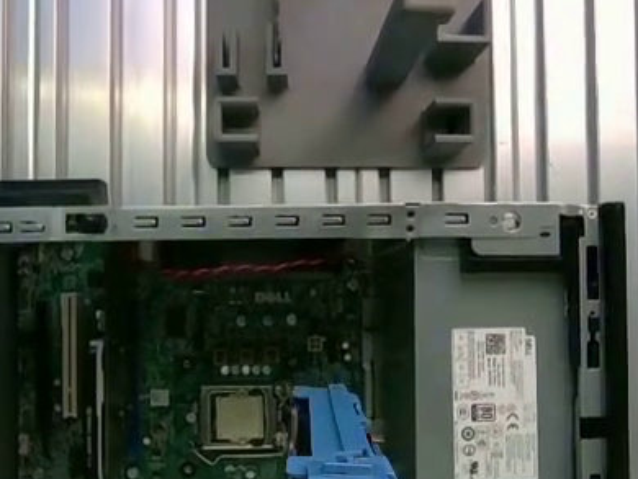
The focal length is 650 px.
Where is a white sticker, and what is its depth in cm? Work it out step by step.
Position in the image: (494, 358)
Endpoints: (453, 407), (535, 405)
Size in the image = sqrt((535 - 453)^2 + (407 - 405)^2) = 82 px
Actual size: about 4.1 cm
Depth = focal length * actual size / size in the image = 650 * 4.1 / 82 = 32.5 cm
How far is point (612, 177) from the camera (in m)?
0.487
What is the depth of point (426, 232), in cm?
31.1
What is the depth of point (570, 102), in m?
0.487
